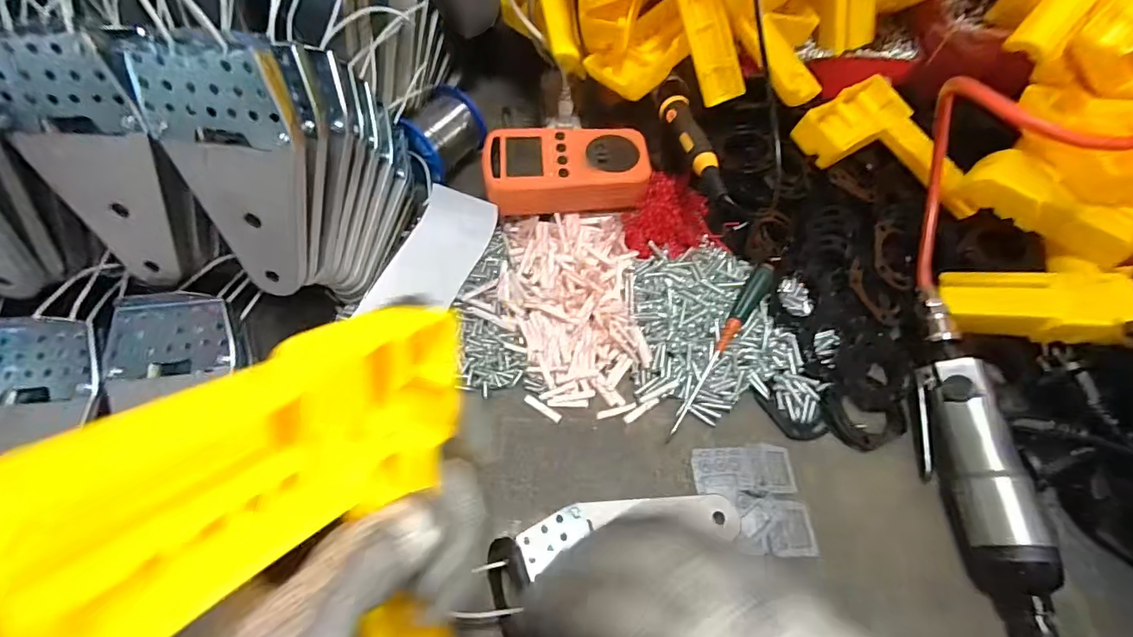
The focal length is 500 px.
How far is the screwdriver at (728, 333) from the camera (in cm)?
36.6
